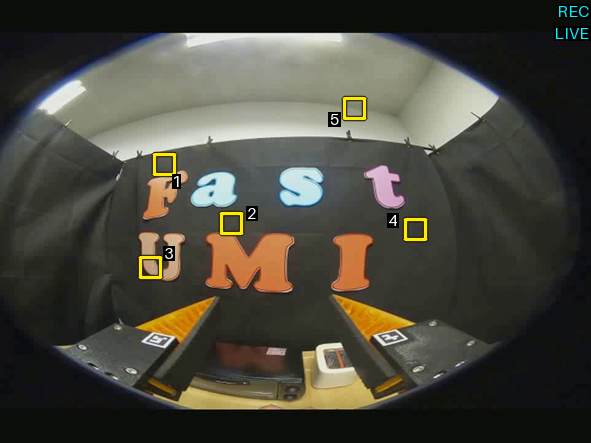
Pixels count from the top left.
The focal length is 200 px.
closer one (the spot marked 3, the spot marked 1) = The spot marked 3
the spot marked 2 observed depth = 847 mm
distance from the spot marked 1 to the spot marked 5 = 2428 mm
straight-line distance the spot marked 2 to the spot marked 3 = 517 mm
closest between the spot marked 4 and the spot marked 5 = The spot marked 4
